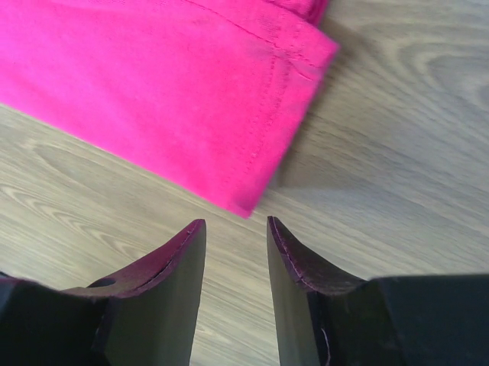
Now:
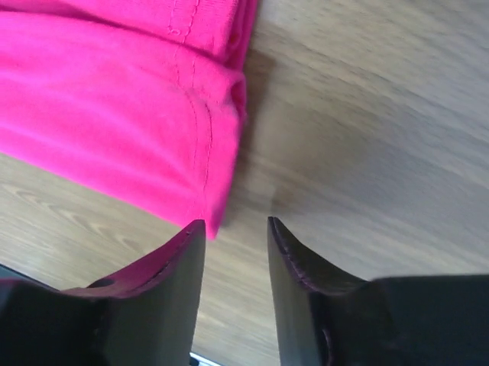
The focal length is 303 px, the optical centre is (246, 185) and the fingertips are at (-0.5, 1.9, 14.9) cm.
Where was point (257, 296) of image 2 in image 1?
[263, 312]
